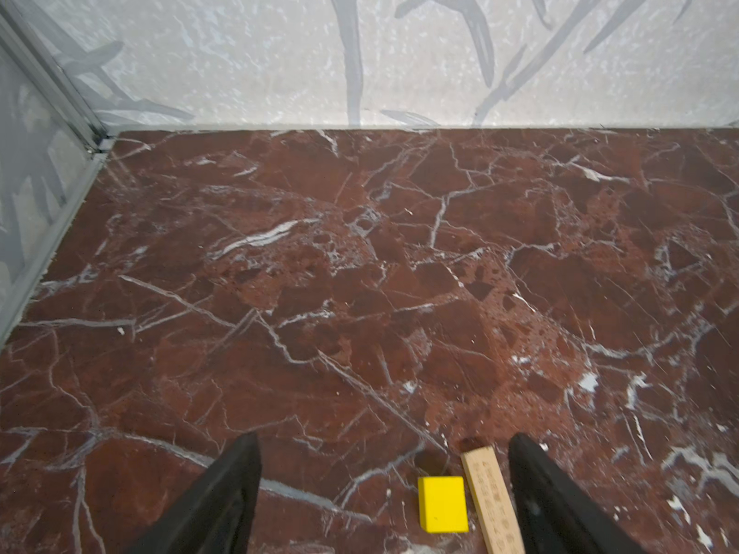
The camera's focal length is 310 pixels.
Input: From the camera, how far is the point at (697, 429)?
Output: 10.5 inches
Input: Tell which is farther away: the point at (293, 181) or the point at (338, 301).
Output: the point at (293, 181)
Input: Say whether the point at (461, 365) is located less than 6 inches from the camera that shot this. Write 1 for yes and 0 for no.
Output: 0
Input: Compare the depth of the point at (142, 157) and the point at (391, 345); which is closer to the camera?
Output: the point at (391, 345)
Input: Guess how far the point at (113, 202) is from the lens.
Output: 15.7 inches
